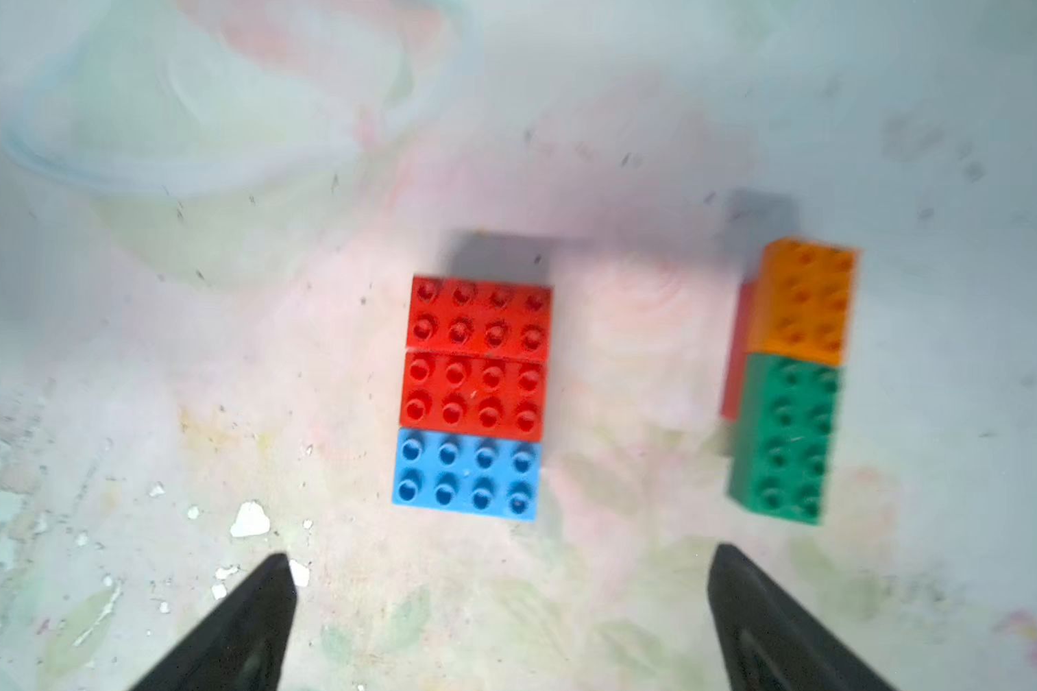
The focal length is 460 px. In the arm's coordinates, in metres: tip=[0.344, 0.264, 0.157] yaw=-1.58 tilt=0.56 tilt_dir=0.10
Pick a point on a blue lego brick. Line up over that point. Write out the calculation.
Blue lego brick: at (458, 473)
Where the gripper would land: (510, 452)
Error right in the picture: about -0.023 m
Error up in the picture: about -0.009 m
Picture right, in the arm's axes = (cos(yaw), sin(yaw)) = (cos(-1.58), sin(-1.58)) = (-0.009, -1.000)
Picture up, in the arm's axes = (-sin(yaw), cos(yaw)) = (1.000, -0.009)
Move = error right * picture right + error up * picture up = -0.023 * (-0.009, -1.000) + (-0.009) * (1.000, -0.009) = (-0.009, 0.023) m
New position = tip + move = (0.344, 0.264) + (-0.009, 0.023) = (0.335, 0.287) m
Length of the move = sqrt((-0.009)^2 + 0.023^2) = 0.025 m
Lined up before moving (within 0.02 m)? 0.025 >= 0.02, so no
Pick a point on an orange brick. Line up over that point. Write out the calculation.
Orange brick: at (806, 273)
Where the gripper would land: (510, 452)
Error right in the picture: about 0.127 m
Error up in the picture: about 0.072 m
Picture right, in the arm's axes = (cos(yaw), sin(yaw)) = (cos(-1.58), sin(-1.58)) = (-0.009, -1.000)
Picture up, in the arm's axes = (-sin(yaw), cos(yaw)) = (1.000, -0.009)
Move = error right * picture right + error up * picture up = 0.127 * (-0.009, -1.000) + 0.072 * (1.000, -0.009) = (0.071, -0.128) m
New position = tip + move = (0.344, 0.264) + (0.071, -0.128) = (0.415, 0.136) m
Length of the move = sqrt(0.071^2 + (-0.128)^2) = 0.146 m
Lined up before moving (within 0.02 m)? 0.146 >= 0.02, so no
